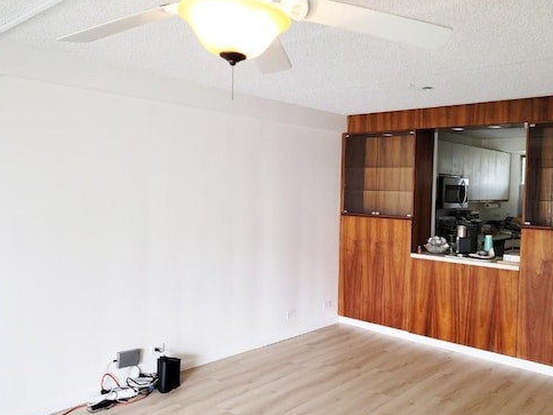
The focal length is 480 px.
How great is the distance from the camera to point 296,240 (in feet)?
16.8

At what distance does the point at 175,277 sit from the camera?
159 inches

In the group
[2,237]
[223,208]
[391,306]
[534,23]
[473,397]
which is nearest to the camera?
[534,23]

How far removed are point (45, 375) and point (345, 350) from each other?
2.68 metres

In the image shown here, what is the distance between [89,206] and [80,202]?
72 millimetres

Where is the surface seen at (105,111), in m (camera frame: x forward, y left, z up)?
(3.58, 1.25, 0.70)

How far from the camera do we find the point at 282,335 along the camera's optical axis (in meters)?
5.03

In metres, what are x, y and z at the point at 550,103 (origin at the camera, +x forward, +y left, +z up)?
(4.06, -2.37, 0.90)

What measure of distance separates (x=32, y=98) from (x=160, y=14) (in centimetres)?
194

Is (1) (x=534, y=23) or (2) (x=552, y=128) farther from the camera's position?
(2) (x=552, y=128)

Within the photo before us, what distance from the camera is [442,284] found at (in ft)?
15.7

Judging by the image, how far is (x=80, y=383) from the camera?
11.5 feet

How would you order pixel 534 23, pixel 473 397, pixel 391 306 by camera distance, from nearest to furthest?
1. pixel 534 23
2. pixel 473 397
3. pixel 391 306

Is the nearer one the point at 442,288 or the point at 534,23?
the point at 534,23

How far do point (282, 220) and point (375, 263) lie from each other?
1.22 m

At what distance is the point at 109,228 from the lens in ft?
11.9

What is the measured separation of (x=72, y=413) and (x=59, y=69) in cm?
236

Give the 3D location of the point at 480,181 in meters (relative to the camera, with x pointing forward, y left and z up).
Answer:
(6.12, -2.65, 0.34)

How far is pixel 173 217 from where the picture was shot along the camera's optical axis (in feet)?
13.2

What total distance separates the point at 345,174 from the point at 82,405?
356 cm

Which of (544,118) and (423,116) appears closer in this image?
(544,118)

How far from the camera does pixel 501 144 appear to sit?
645 centimetres

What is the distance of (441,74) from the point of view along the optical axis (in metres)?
3.43
